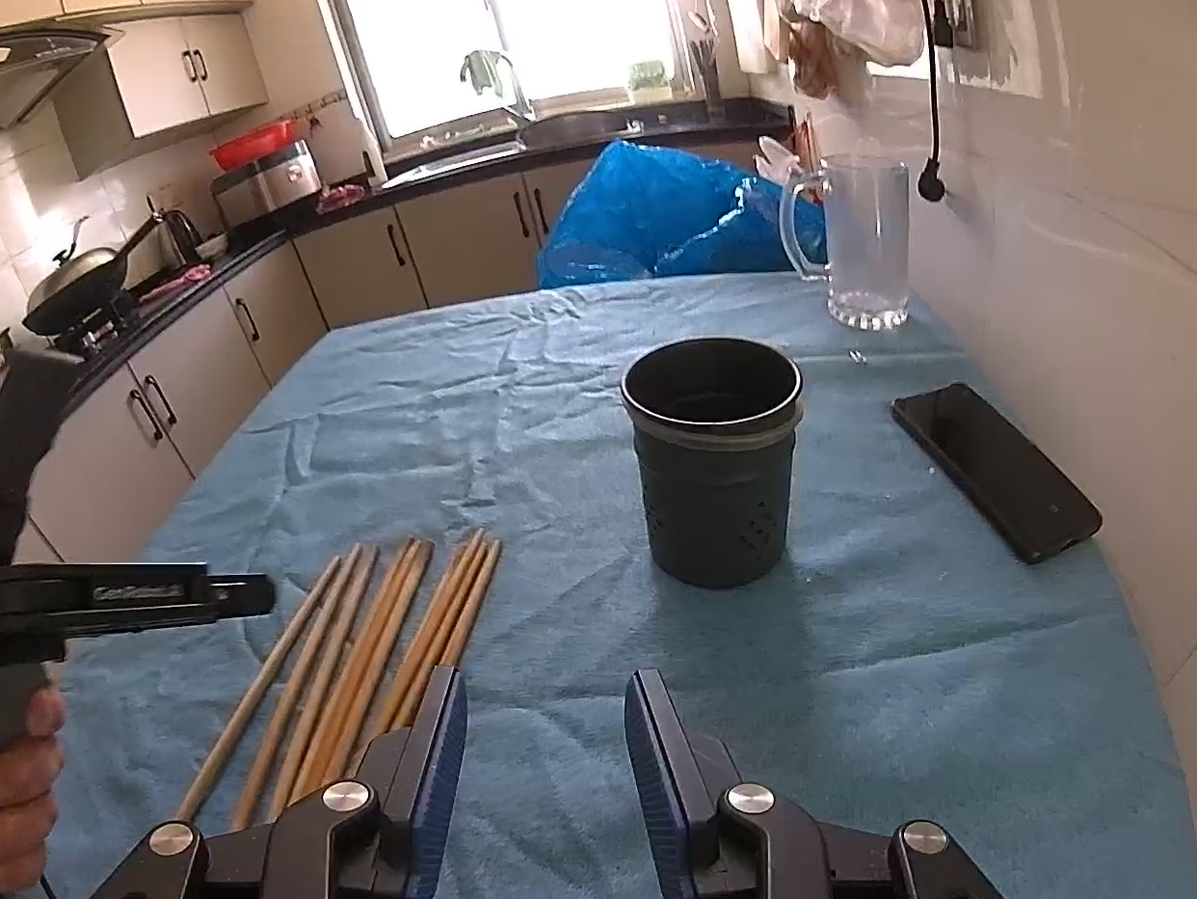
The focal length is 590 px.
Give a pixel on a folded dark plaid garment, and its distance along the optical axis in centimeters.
This photo doesn't show any folded dark plaid garment.
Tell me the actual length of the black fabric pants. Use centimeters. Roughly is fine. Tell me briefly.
No black fabric pants in view, so I can't say.
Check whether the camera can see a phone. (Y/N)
Y
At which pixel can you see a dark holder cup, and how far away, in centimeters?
(710, 472), 24 centimeters
